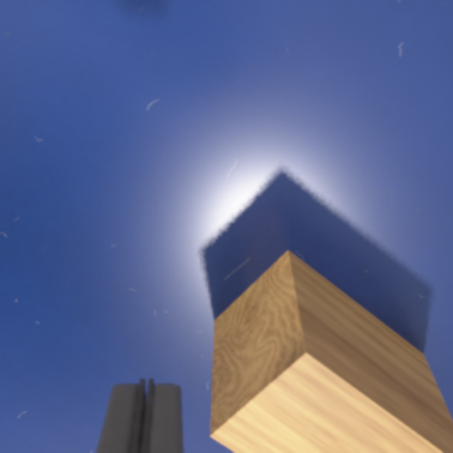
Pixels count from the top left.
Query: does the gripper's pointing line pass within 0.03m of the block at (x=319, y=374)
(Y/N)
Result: N.
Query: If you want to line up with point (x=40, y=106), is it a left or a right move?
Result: Left.
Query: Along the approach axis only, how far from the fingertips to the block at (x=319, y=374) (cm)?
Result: Roughly 4cm.
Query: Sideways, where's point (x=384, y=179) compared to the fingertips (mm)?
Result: Right: 75mm.
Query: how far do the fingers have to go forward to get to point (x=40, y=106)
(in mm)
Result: Roughly 109mm.
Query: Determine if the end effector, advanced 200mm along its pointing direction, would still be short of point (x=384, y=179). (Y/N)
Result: N.
